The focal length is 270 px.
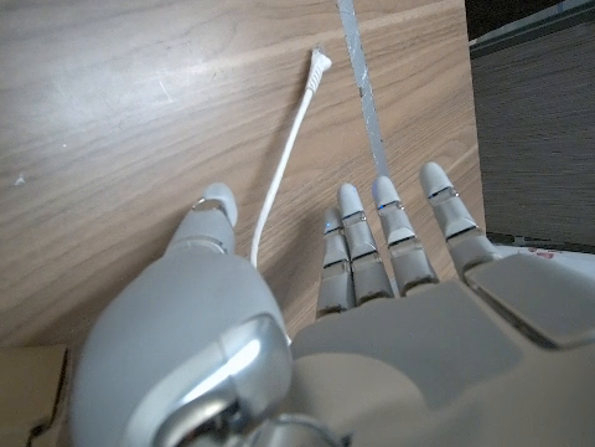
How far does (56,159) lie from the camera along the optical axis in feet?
0.383

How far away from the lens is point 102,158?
12.4 centimetres

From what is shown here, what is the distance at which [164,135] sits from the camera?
0.445ft

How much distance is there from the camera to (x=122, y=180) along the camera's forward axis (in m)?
0.128

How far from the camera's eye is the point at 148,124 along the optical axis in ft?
0.433

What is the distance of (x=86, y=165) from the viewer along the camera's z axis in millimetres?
122

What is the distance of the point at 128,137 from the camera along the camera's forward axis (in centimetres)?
12.9

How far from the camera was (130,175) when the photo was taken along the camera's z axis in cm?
13.0
